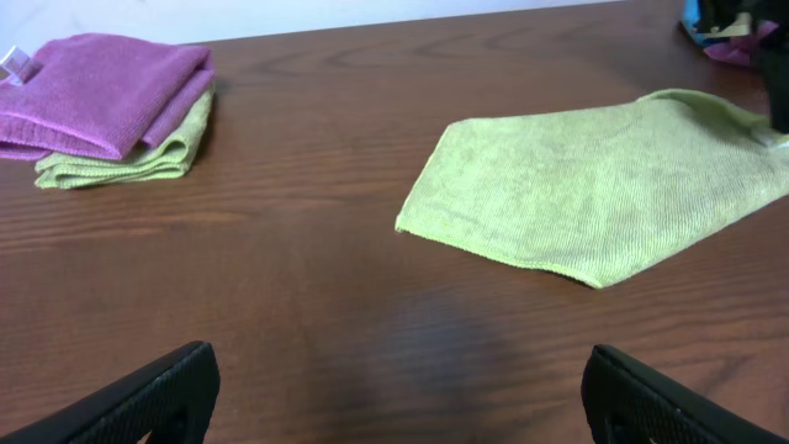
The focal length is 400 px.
Operator: For alignment with the lime-green cloth located at (573, 193), would you move the gripper left or right?
Robot: right
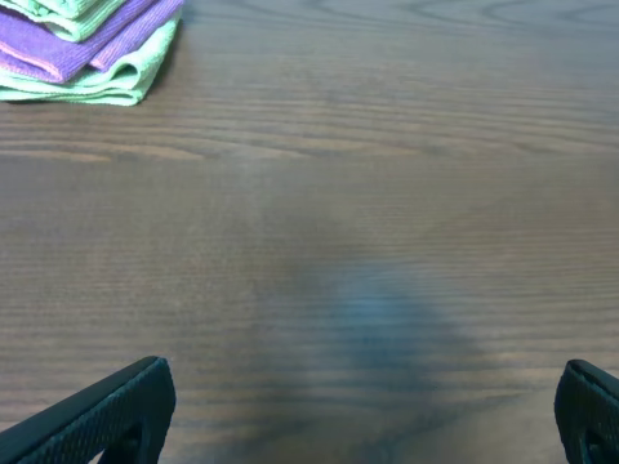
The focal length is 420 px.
Operator: For alignment with the lime-green cloth located at (119, 85), would you move the gripper left or right?
Robot: left
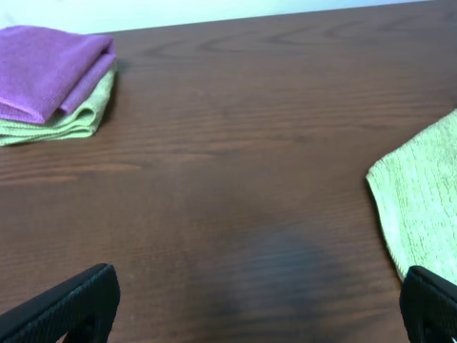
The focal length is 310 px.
Operator: For alignment with the lime-green cloth located at (2, 132), would you move the gripper left or right?
Robot: left
